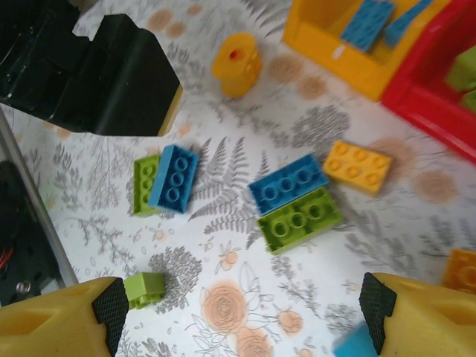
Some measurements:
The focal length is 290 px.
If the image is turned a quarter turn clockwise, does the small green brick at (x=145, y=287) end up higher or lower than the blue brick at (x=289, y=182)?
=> higher
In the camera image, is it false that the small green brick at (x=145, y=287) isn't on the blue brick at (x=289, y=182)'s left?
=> yes
